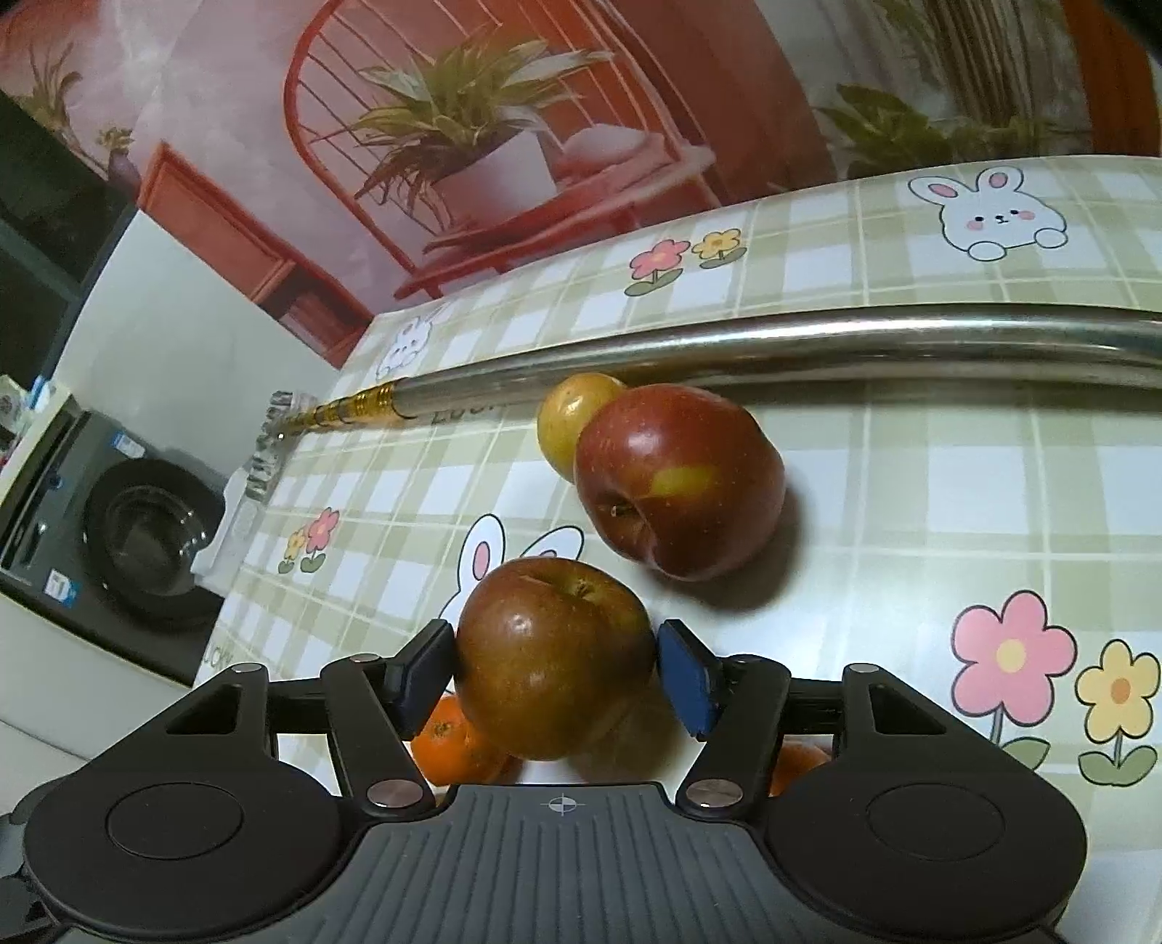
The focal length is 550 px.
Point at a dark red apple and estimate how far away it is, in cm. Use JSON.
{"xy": [680, 480], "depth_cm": 15.4}
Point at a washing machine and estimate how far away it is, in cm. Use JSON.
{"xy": [102, 522], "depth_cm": 104.7}
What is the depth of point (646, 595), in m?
0.205
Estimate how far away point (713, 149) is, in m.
0.437
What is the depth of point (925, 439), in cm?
16.1
